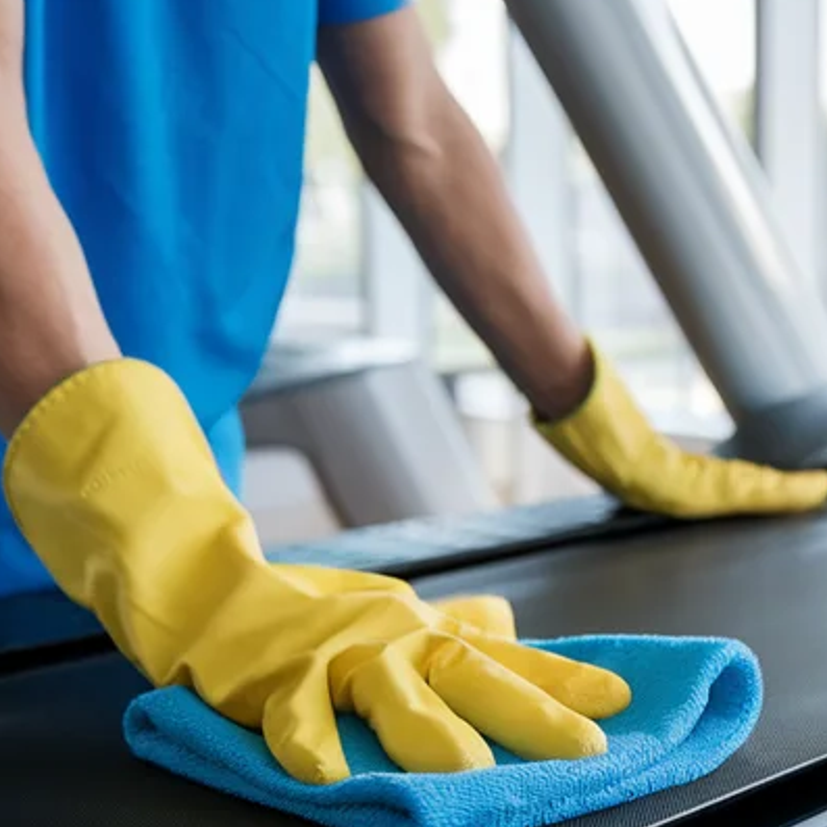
Between the spot at <230, 203> and the blue microfiber cloth, the greater distance from the camera belongs to the spot at <230, 203>.
Between the spot at <186, 232> and the spot at <430, 803>, the greater distance from the camera belongs to the spot at <186, 232>.
The yellow rubber glove seen at <263, 613> appears at a camera distance of 90.2 cm.
